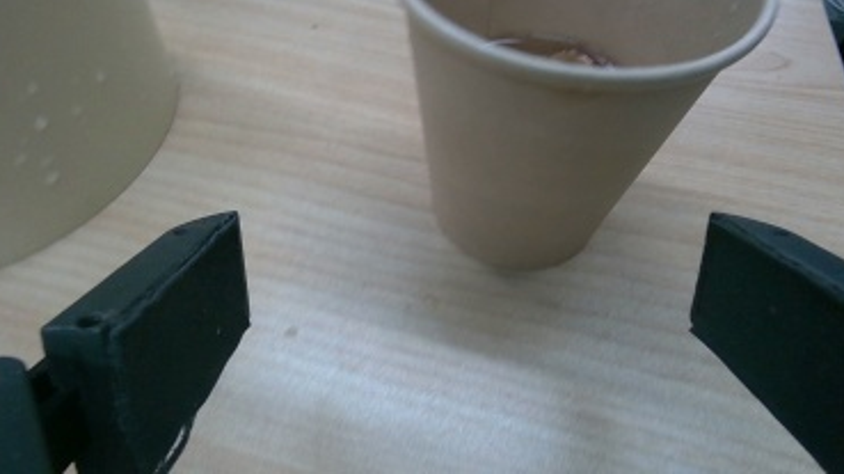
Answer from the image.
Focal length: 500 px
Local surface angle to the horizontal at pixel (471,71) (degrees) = 79°
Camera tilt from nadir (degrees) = 31°
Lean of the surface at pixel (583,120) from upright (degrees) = 9°
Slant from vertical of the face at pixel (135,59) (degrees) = 1°
